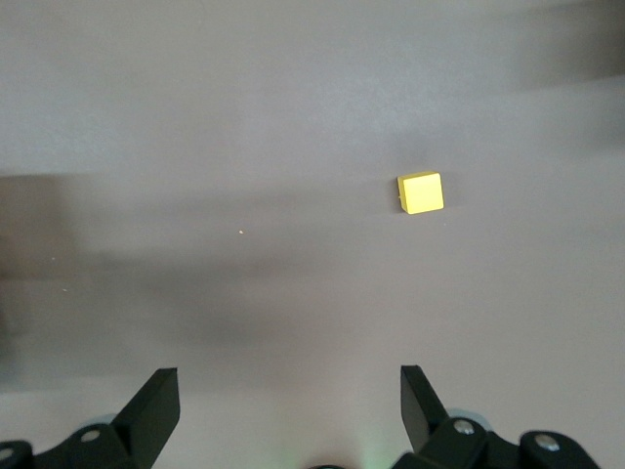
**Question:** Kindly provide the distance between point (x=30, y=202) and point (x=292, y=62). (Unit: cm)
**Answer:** Around 46 cm.

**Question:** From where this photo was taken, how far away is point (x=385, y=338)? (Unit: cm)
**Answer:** Depth: 61 cm.

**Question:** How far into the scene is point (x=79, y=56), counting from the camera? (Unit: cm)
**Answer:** 53 cm, roughly.

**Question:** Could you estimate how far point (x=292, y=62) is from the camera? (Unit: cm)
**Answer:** It's 52 cm away.

